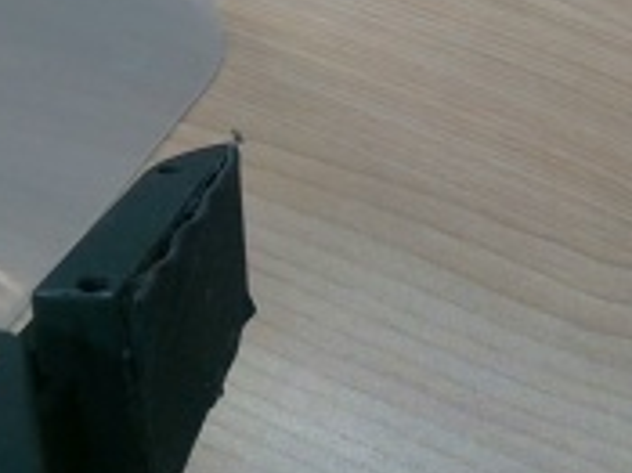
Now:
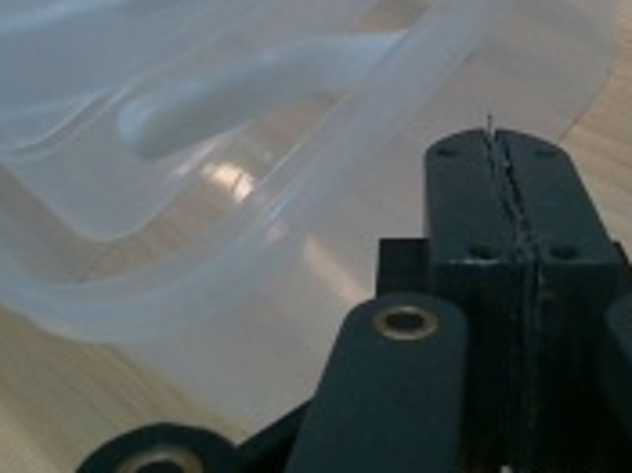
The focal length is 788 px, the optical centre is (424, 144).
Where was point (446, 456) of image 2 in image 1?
on the gripper
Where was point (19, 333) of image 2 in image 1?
out of view
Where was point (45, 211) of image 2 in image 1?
out of view
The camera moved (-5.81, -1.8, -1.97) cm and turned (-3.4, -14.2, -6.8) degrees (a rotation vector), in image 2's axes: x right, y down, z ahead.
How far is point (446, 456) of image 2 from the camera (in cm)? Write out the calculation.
Match in image 1: it moves with the camera, so can't triangulate
Estimated depth ≈ 5.5 cm
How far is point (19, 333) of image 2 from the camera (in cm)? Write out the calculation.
Match in image 1: out of view, so can't triangulate
Estimated depth ≈ 23.5 cm
